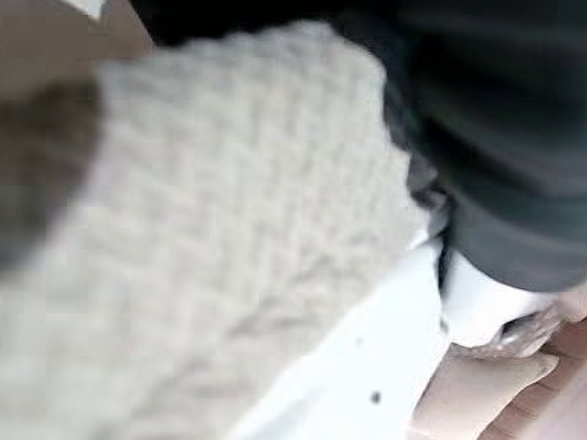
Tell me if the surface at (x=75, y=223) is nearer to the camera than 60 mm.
no

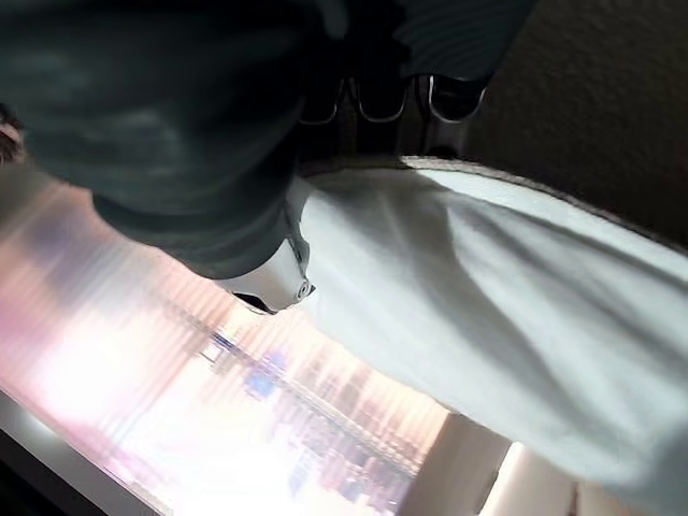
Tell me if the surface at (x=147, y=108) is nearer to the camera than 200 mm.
yes

